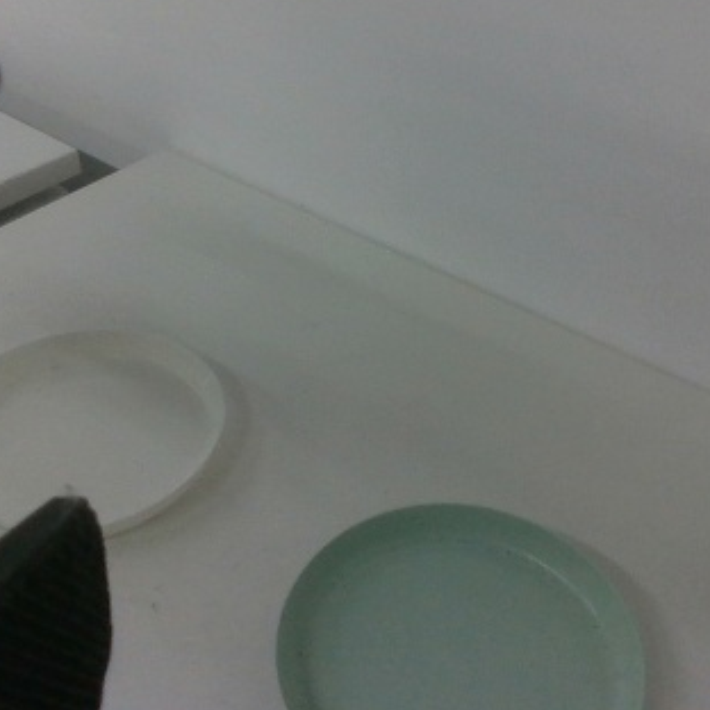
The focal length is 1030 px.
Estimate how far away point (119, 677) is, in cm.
52.6
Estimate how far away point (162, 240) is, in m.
0.856
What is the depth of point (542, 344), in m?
0.764
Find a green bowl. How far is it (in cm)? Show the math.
Location: (463, 633)
Endpoints: (283, 607), (631, 607)
Apparent size = 631 - 283 = 348 px
Actual size ≈ 18.6 cm
Depth = focal length · actual size / apparent size = 1030 · 18.6 / 348 = 55.1 cm
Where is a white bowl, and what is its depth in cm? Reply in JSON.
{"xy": [73, 433], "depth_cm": 66.4}
